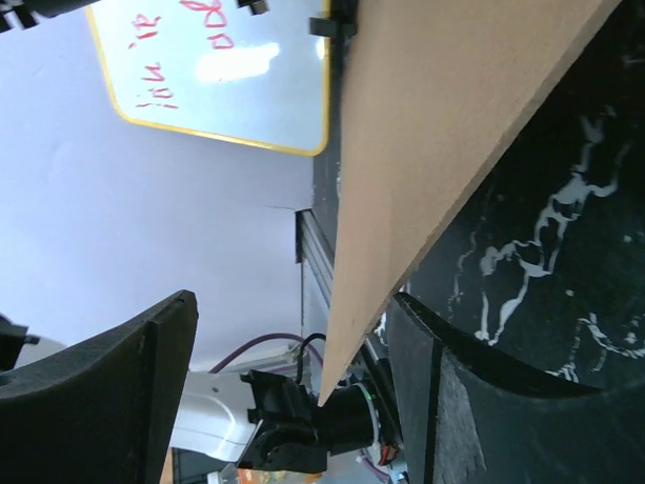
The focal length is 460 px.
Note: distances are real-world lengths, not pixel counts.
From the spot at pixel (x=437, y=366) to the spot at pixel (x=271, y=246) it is 63.5 centimetres.
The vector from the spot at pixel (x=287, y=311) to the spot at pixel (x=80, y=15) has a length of 52.9 centimetres.
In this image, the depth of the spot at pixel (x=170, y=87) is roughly 48.8 centimetres.
